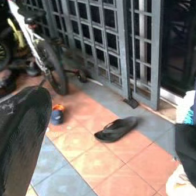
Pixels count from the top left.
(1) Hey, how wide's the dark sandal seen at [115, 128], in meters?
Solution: Best guess: 0.094 m.
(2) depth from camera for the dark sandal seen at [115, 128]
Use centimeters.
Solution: I'd estimate 121.4 cm.
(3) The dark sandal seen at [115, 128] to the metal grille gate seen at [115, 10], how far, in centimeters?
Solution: About 59.7 cm.
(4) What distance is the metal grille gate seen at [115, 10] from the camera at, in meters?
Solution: Around 1.197 m.
